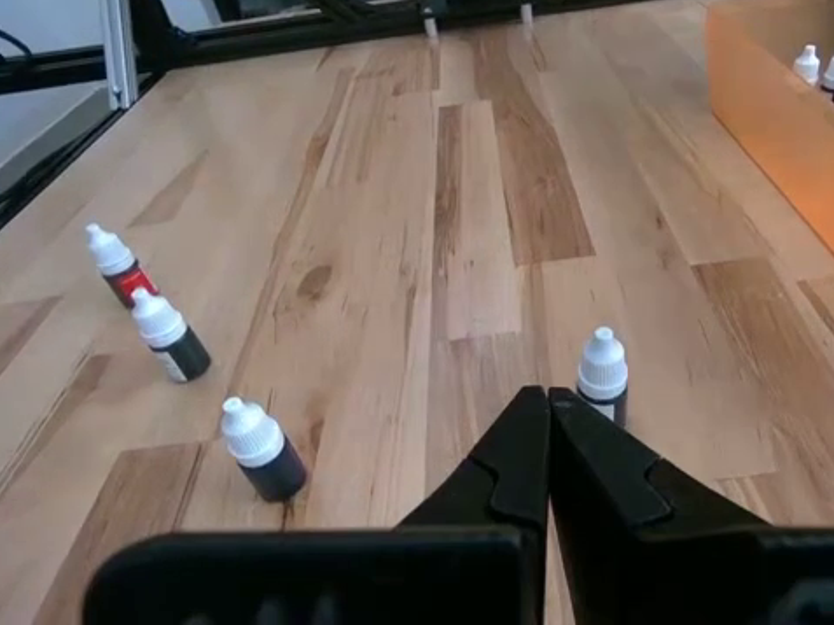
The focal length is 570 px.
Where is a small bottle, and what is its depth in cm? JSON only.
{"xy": [170, 338], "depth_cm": 25.2}
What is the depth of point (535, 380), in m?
0.243
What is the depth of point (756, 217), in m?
0.310
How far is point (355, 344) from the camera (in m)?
0.274
